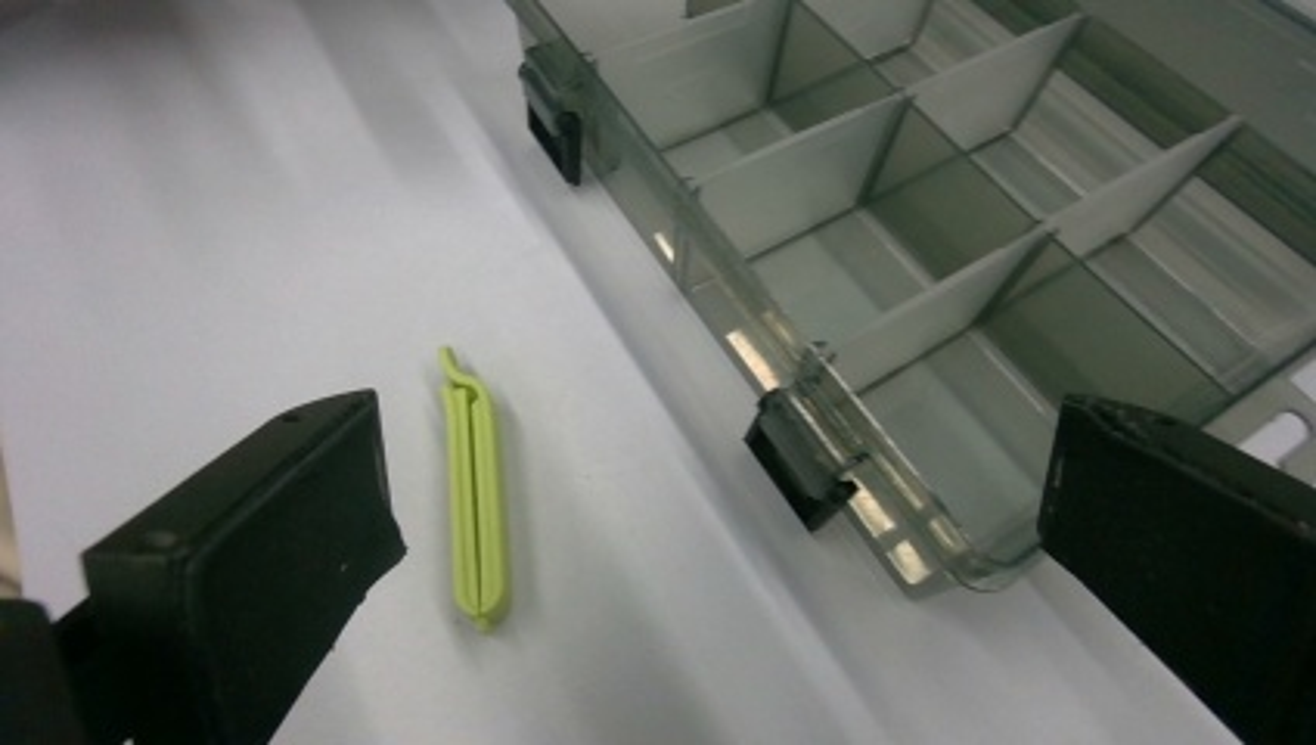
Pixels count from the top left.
- the green clip grasp width: 12 mm
- the green clip length: 59 mm
- farther of the green clip and the white table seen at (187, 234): the white table
